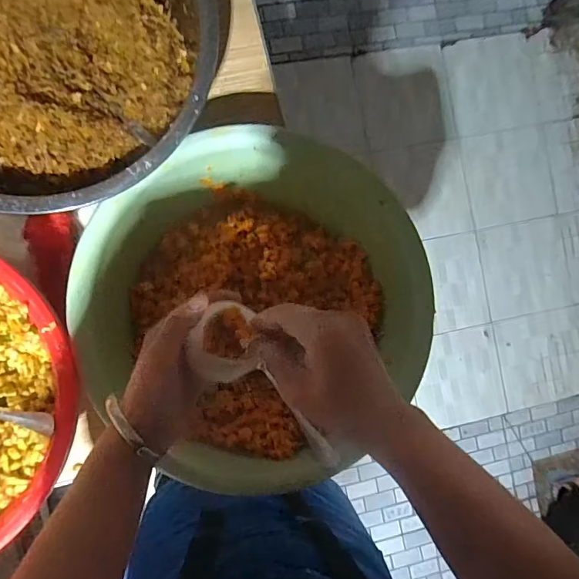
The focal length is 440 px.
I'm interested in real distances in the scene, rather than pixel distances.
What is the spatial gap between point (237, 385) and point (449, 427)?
112.2cm

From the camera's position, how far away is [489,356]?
1426mm

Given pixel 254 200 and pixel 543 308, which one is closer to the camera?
pixel 254 200

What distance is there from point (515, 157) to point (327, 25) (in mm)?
704

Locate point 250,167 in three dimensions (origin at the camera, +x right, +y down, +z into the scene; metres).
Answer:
(-0.044, -0.129, 0.488)

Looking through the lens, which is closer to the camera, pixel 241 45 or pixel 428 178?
pixel 241 45

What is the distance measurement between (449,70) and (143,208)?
1278 mm

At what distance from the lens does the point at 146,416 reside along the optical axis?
293 millimetres

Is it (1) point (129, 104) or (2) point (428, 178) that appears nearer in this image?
(1) point (129, 104)

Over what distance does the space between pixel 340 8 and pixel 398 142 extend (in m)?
0.41

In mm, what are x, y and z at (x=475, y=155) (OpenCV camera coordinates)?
(559, -401, 1446)

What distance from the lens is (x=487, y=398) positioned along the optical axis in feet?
4.65

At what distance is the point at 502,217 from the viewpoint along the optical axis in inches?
57.35

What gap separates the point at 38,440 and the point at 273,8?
4.584 ft

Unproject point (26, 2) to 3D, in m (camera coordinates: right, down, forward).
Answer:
(-0.277, -0.298, 0.467)

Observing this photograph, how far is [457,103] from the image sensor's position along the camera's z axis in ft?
4.69

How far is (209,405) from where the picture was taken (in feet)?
1.57

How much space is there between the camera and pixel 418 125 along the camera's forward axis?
56.24 inches

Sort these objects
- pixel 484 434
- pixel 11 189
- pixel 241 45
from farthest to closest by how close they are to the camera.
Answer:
pixel 484 434 → pixel 241 45 → pixel 11 189

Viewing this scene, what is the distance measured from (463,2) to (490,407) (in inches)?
49.15

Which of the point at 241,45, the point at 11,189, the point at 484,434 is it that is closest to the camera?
the point at 11,189

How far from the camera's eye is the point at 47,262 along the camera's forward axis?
0.48 m

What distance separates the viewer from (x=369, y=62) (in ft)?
4.57
